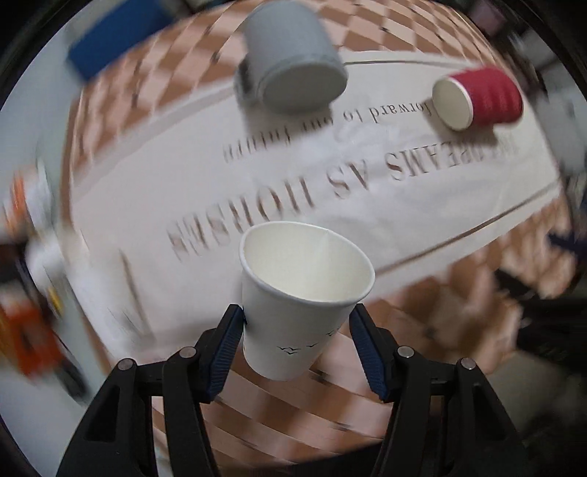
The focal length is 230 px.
**What depth would a depth sensor at the camera report for the point at <228, 105>? Tell me briefly.**
Maybe 194 mm.

**Which is the more faraway one, the point at <474, 331> or the point at <403, 351>? Answer in a sentence.**
The point at <474, 331> is more distant.

**How far are the point at <371, 102> and the point at <133, 280> from each other? Tell me briefly.**
About 320 mm, straight-line.

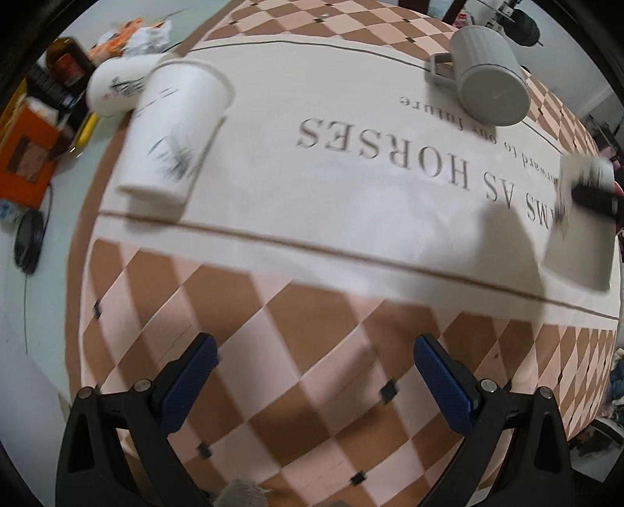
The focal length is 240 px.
**What depth would a depth sensor at the camera report for the point at <308, 95>? Tell me briefly.**
Maybe 164 mm.

**Which is the more faraway one, the point at <204, 315> or the point at <416, 115>? Answer in a sentence.**
The point at <416, 115> is more distant.

**How far are the point at <308, 95> and the point at <416, 115> from each other? Tell me briefly.**
About 94 mm, straight-line.

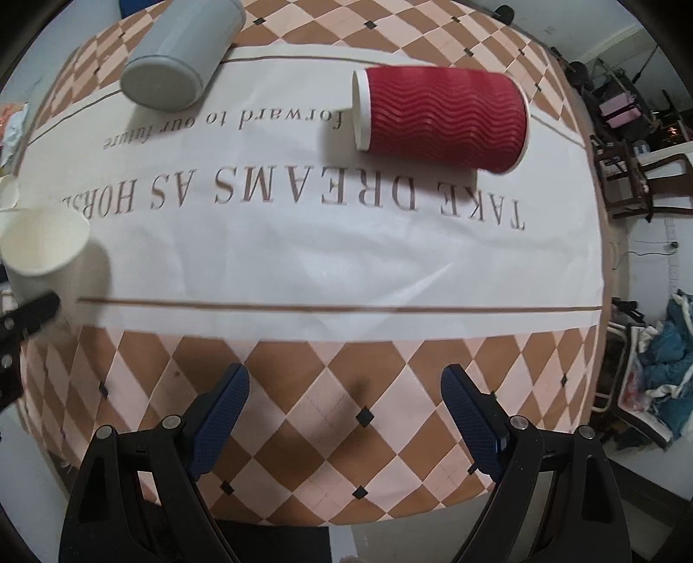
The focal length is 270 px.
**What depth would a depth sensor at the camera report for the point at <416, 472>? Tell me briefly.**
Maybe 198 mm.

**Which is the more faraway one, the point at <571, 299> or the point at <219, 127>? Answer in a sentence.**
The point at <571, 299> is more distant.

**How far are the point at <290, 202> and the point at <362, 379> from each other? Tell me briefly.**
About 136 mm, straight-line.

